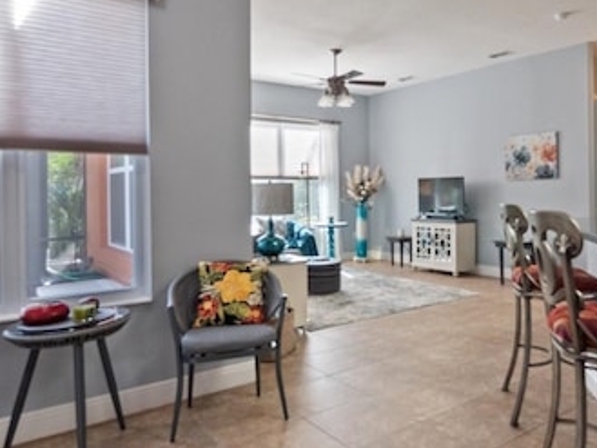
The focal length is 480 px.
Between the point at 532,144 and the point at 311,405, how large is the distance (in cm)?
471

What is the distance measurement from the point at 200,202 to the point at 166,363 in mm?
947

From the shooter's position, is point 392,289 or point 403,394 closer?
point 403,394

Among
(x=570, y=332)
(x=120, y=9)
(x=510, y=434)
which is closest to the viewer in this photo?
(x=570, y=332)

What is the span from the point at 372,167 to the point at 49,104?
21.2 feet

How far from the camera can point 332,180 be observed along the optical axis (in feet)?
27.4

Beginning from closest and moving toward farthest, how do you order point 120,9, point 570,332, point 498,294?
point 570,332 < point 120,9 < point 498,294

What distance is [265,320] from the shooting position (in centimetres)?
293

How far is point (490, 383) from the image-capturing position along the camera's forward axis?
293 centimetres

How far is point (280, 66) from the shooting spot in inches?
266

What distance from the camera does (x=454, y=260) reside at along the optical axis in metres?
6.65

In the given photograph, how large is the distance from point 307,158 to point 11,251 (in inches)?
230

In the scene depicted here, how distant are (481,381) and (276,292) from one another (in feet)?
4.62

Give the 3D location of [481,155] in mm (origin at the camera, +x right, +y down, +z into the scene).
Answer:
(2716, -1015, 6689)

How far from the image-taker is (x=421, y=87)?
7575 millimetres

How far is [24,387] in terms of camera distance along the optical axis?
8.57ft

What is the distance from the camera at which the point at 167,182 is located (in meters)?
3.04

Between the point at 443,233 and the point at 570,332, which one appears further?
the point at 443,233

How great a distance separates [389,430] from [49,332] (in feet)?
5.35

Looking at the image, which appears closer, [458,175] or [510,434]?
[510,434]

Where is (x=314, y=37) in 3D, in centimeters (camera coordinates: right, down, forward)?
(22, -211, 540)

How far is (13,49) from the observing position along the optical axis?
265 cm

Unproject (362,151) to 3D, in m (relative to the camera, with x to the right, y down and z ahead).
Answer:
(1.21, -1.33, 8.71)
